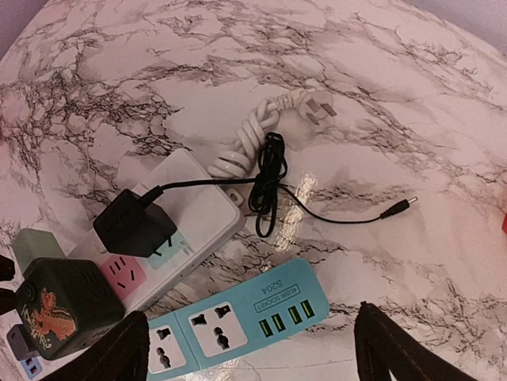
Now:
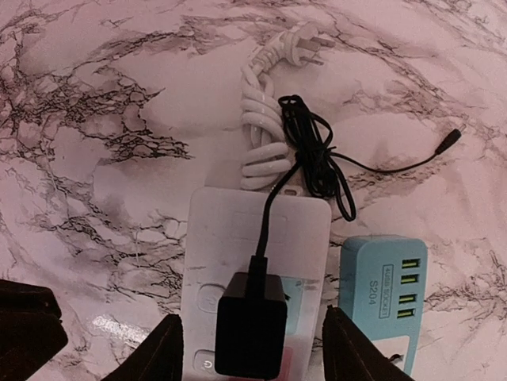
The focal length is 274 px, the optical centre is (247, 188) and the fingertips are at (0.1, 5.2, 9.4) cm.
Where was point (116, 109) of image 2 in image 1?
[146, 117]
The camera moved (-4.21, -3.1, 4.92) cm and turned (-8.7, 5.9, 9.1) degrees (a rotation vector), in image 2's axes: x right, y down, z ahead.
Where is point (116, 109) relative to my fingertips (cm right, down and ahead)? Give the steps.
Same point in image 1: (146, 117)
Lens distortion: too large to triangulate
Depth by eye: about 18.9 cm
Right of the camera: about -10.1 cm
Down from the camera: about -6.1 cm
Offset = (right, down, depth) - fingertips = (-10.1, -6.1, 18.9) - (0.1, 5.2, 9.4) = (-10.2, -11.3, 9.5) cm
Would the fingertips close on that exact spot? no
